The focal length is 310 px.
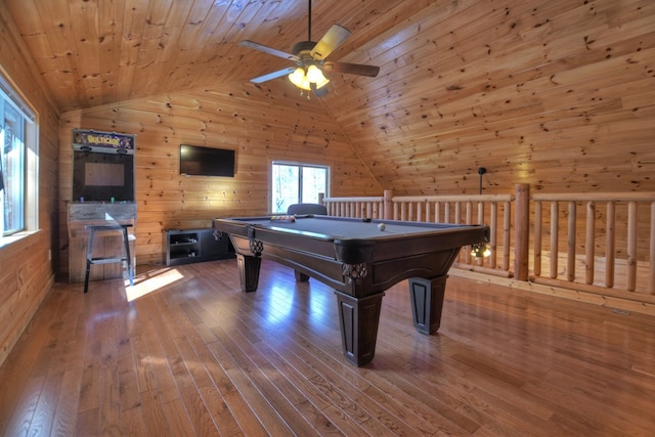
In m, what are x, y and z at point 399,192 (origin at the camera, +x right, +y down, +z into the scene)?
(1.68, -0.60, 7.28)

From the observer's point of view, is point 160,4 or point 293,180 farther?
point 293,180

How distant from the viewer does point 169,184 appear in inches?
200

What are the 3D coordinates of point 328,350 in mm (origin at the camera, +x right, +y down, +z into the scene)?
(3, 900, 2133)

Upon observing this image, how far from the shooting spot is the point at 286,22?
3.13m

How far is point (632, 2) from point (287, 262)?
12.4 ft

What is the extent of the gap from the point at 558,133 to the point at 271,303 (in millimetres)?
4240

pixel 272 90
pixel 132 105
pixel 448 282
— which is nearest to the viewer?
pixel 448 282

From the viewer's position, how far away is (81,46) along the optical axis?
2.47 m

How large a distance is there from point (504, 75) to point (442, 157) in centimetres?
186

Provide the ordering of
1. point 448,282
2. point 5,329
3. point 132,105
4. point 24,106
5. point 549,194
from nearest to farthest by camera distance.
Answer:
point 5,329 < point 24,106 < point 549,194 < point 448,282 < point 132,105

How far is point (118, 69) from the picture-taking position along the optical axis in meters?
3.12

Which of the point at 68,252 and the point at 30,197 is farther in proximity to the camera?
the point at 68,252

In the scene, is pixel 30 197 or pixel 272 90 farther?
pixel 272 90

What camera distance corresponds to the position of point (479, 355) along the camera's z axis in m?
2.04

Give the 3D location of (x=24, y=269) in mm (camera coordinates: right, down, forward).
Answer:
(-2477, 418, 2555)

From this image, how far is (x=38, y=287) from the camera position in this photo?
3.00 meters

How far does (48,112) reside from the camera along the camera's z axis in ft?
11.5

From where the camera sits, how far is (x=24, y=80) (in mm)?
2500

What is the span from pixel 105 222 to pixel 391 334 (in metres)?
3.74

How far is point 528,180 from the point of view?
504cm

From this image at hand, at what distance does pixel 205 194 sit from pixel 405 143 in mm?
3752

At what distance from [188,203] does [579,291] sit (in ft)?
17.5
